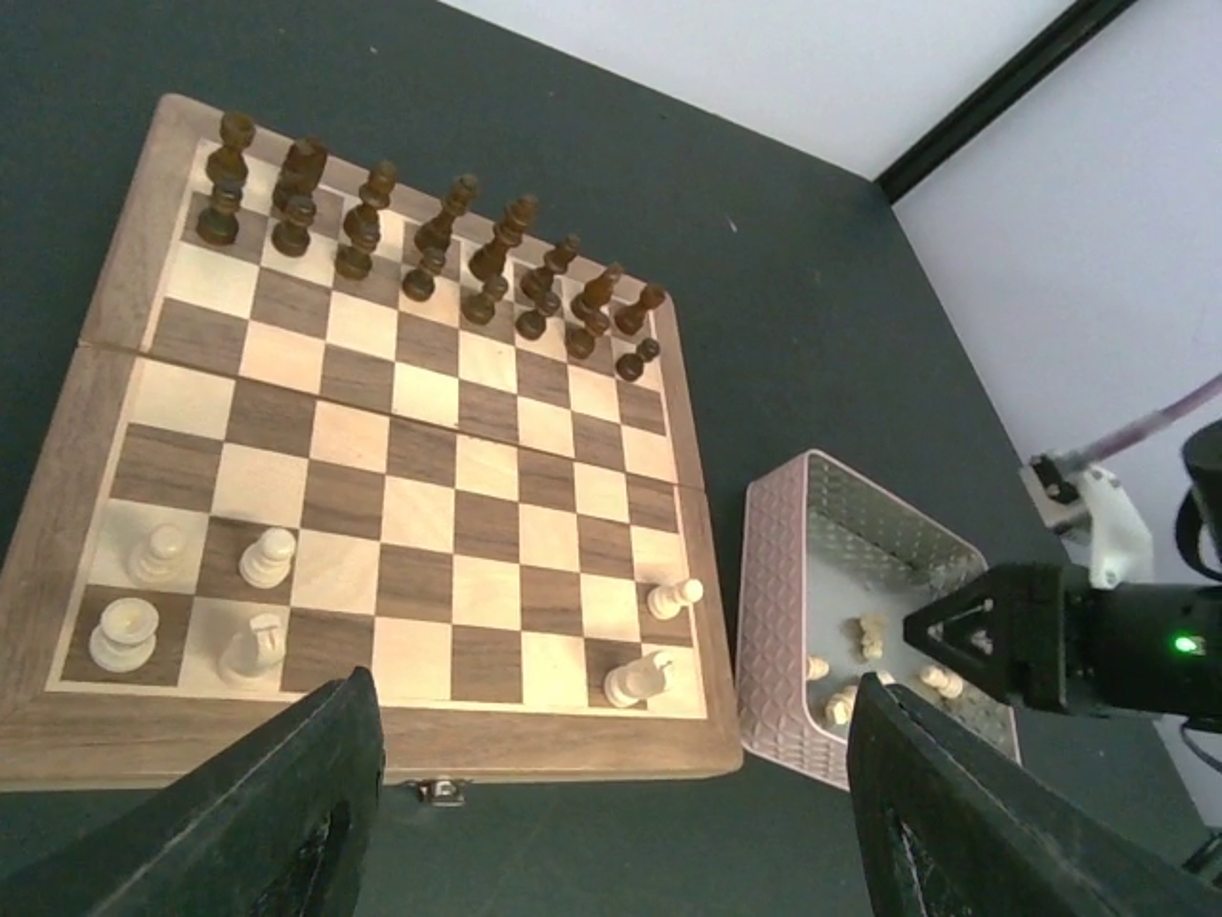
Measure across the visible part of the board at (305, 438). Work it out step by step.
Physical size ≈ 29.4 cm
Edges: (46, 442), (693, 434)
Apparent size = √((693 − 46)² + (442 − 434)²) = 647 px
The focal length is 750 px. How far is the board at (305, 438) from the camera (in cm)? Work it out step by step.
Depth = focal length × physical size ÷ apparent size = 750 × 29.4 ÷ 647 = 34.1 cm
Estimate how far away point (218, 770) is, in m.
0.07
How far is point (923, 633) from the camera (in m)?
0.41
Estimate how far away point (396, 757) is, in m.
0.26
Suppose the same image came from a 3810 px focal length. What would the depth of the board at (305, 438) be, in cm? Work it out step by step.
Depth = focal length × physical size ÷ apparent size = 3810 × 29.4 ÷ 647 = 173.1 cm
